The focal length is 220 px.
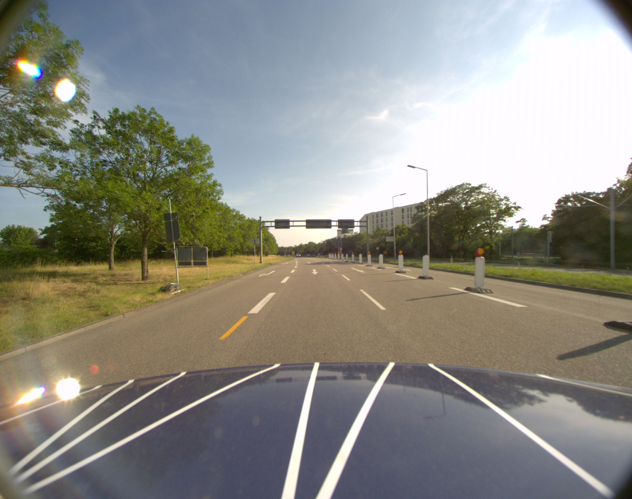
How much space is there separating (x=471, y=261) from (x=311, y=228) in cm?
2344

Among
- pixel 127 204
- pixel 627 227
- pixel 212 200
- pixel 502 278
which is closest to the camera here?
pixel 127 204

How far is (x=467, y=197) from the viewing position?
35.2m

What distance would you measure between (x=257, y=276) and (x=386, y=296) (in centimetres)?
1081

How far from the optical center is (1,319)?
20.3ft

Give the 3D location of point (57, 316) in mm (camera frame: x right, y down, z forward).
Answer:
(-7204, 1782, 6166)

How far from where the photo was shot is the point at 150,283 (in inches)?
516

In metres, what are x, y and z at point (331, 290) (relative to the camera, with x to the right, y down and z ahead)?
(0.63, 1.68, 9.79)

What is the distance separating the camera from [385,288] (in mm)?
9505

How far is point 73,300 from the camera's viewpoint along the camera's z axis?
877cm

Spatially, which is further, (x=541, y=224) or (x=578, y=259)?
(x=541, y=224)

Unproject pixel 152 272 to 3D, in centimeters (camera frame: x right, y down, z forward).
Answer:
(-1273, 161, 1710)

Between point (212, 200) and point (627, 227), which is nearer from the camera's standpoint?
point (212, 200)

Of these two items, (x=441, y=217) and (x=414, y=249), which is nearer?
(x=441, y=217)

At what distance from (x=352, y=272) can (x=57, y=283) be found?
56.8 ft

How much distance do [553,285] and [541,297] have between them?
218 centimetres

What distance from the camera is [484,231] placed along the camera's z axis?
36.5 metres

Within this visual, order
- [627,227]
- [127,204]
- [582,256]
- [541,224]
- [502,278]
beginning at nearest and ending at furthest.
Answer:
[127,204] < [502,278] < [627,227] < [582,256] < [541,224]

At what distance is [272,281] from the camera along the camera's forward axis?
13.3 meters

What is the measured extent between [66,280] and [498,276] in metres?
24.0

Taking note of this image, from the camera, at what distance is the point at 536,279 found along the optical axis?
9523 millimetres

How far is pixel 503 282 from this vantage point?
10131mm

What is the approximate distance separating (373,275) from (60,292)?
53.5 feet
